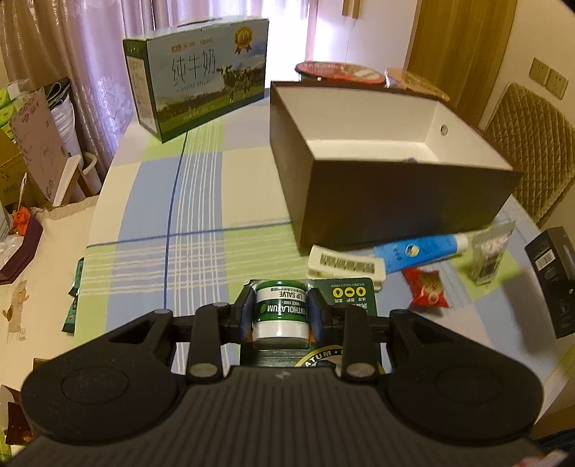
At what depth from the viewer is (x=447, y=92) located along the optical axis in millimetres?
712

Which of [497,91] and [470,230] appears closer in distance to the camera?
[470,230]

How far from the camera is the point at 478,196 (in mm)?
279

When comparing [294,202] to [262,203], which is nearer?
[294,202]

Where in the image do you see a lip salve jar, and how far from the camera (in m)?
(280,312), 0.129 m

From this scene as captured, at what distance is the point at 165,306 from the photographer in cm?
25.2

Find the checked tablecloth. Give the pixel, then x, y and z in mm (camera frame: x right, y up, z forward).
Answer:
(201,200), at (-116, 40, 349)

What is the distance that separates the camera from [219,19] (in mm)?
372

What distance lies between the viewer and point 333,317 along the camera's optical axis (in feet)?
0.344

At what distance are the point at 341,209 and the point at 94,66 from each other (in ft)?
4.527

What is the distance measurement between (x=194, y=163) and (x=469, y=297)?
44.1 cm

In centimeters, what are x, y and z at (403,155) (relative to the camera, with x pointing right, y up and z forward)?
(21.8, 14.0, 45.4)

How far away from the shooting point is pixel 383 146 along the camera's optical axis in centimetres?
46.6

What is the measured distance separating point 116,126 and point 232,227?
1311 millimetres

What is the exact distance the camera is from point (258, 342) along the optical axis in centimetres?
12.7

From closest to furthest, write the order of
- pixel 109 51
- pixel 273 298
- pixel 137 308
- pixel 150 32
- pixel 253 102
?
pixel 273 298
pixel 137 308
pixel 150 32
pixel 253 102
pixel 109 51

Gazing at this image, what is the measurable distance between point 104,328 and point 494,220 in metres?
0.596

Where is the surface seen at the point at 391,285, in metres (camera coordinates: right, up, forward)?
(0.120, -0.064, 0.290)

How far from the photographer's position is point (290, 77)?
1301 millimetres
